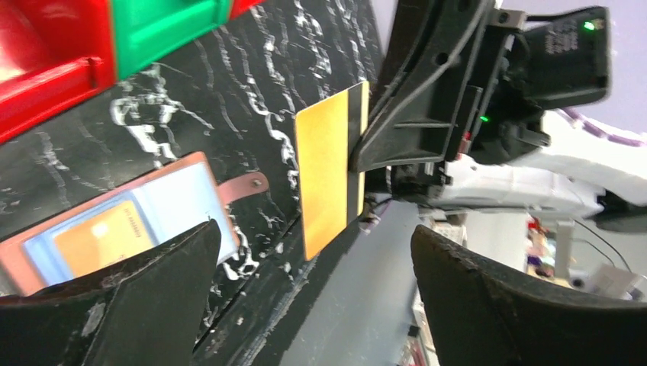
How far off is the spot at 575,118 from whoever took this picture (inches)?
13.3 in
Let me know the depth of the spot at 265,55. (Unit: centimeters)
38.4 cm
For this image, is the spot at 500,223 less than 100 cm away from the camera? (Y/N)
N
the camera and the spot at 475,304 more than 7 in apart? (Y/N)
N
